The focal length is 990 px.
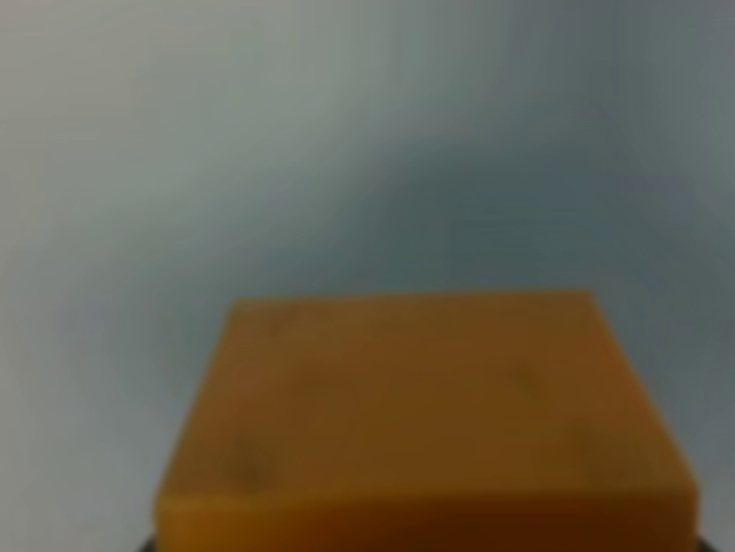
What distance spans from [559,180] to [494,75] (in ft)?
0.079

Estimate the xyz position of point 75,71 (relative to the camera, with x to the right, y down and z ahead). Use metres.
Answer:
(-0.048, -0.033, 0.163)

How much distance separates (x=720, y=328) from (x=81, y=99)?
0.130 m

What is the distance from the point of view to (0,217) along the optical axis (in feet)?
0.562

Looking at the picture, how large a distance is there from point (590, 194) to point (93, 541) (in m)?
0.121

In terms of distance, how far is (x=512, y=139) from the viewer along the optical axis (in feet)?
0.583

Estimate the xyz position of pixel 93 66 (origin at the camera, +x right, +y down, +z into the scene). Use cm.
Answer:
(-4.5, -3.4, 16.3)

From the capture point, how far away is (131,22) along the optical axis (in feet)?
0.526

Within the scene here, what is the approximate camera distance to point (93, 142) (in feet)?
0.551

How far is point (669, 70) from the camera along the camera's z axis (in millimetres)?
176

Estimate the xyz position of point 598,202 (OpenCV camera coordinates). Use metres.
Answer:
(0.043, -0.014, 0.186)

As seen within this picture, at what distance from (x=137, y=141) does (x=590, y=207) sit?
0.271 feet

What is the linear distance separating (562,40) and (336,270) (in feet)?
0.187

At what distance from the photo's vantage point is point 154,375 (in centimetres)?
18.9

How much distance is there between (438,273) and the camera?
0.614 feet

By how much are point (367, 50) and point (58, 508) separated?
10.8cm

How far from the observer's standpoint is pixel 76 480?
196 millimetres

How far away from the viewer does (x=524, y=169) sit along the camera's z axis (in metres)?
0.181
